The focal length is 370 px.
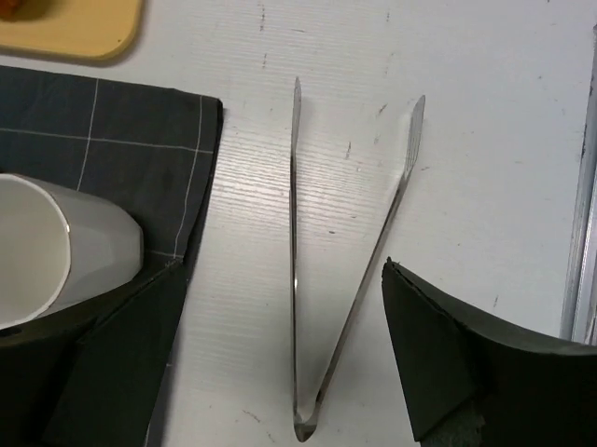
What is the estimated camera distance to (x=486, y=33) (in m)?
0.301

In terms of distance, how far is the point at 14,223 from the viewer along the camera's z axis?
0.231 metres

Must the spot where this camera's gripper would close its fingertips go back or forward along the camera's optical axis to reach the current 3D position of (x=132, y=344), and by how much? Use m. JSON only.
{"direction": "back", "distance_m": 0.047}

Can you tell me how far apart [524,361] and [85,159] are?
1.107 ft

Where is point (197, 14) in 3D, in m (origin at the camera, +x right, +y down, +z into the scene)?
(-0.087, -0.184, 0.309)

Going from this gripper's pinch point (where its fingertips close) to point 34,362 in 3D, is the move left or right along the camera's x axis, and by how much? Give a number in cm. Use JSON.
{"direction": "left", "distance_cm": 4.1}

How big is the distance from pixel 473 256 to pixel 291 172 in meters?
0.162

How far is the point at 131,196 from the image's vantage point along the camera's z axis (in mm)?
301

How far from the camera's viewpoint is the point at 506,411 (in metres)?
0.063

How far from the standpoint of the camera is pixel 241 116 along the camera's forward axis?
0.304m

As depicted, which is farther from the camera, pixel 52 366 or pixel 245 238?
pixel 245 238

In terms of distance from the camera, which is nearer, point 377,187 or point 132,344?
point 132,344

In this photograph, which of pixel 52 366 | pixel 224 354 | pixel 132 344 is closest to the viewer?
pixel 52 366

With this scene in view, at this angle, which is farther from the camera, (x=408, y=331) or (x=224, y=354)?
(x=224, y=354)

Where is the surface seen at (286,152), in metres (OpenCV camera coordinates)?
(-0.010, -0.063, 0.302)

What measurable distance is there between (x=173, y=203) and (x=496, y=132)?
270 mm

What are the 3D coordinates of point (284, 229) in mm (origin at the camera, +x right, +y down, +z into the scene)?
(-12, 0, 299)

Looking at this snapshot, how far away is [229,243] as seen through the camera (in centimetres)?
30.0

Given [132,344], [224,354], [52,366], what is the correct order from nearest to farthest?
[52,366]
[132,344]
[224,354]

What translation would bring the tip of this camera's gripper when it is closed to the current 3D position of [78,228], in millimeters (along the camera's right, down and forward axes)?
(-114, -17, 49)

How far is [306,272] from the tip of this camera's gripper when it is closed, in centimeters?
14.9

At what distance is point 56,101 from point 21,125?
1.41 inches

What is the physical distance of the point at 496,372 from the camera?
65 mm

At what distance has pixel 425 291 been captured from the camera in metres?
0.109

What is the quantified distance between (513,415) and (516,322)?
26.8 cm

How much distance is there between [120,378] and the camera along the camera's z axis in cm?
9.6

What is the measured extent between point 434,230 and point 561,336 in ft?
0.427
